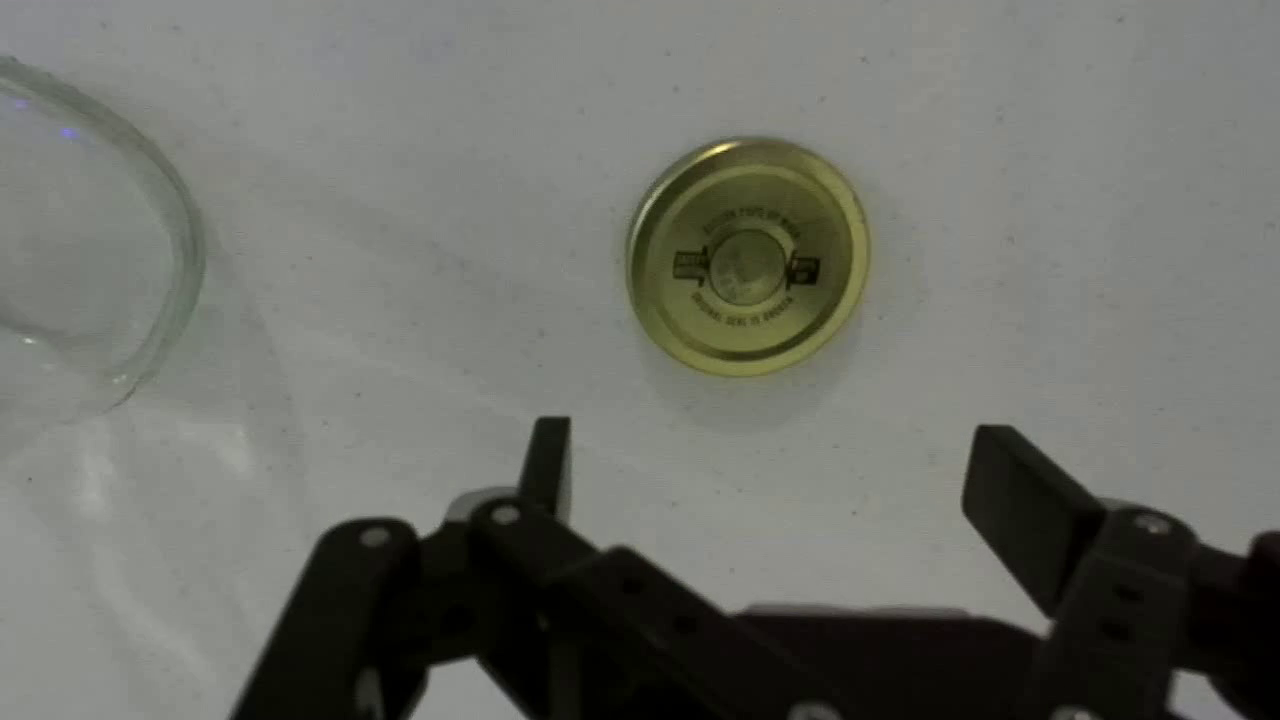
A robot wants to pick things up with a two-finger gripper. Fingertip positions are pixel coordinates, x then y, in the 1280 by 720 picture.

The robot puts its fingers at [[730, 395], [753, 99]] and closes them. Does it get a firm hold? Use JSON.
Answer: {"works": true}

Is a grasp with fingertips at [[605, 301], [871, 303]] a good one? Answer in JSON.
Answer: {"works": true}

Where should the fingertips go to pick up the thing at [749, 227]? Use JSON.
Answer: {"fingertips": [[615, 343], [888, 170]]}

